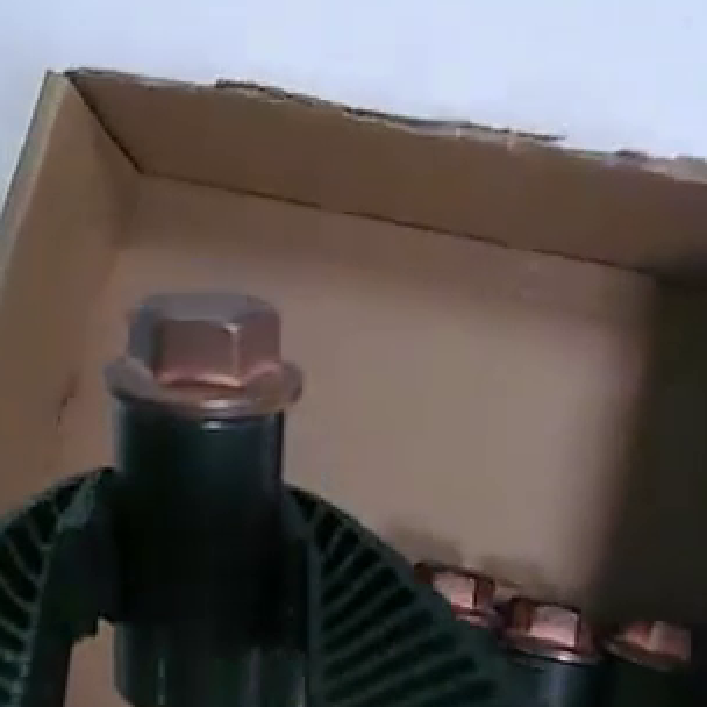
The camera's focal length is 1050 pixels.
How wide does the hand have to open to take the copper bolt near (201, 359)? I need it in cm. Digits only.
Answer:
1.8
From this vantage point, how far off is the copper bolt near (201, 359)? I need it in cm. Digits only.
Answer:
11.7
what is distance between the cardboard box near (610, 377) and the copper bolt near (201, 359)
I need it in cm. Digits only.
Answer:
13.4
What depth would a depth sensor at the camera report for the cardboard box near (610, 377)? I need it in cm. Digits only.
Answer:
22.2
